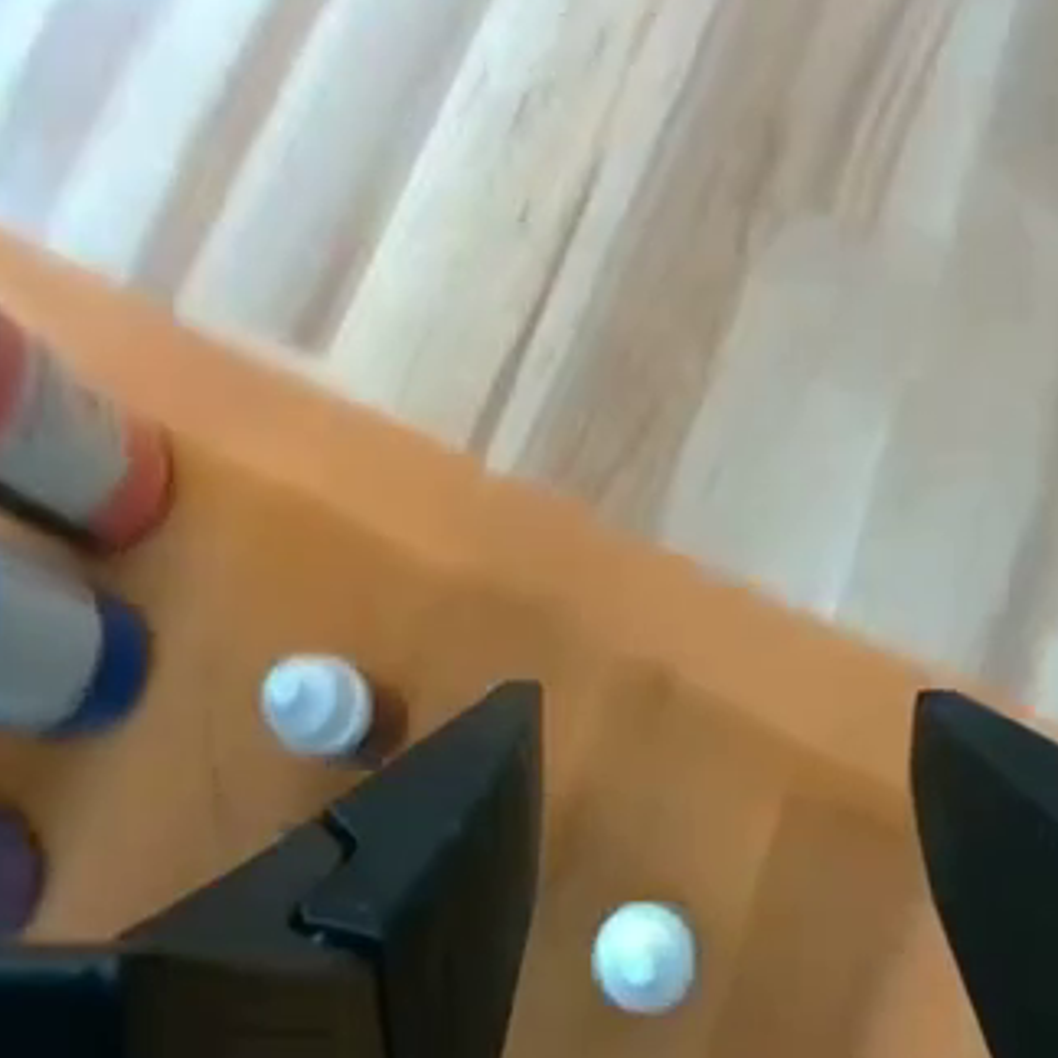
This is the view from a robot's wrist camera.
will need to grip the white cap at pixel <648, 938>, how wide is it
0.017m
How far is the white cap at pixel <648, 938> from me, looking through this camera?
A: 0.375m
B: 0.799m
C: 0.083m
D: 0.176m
D
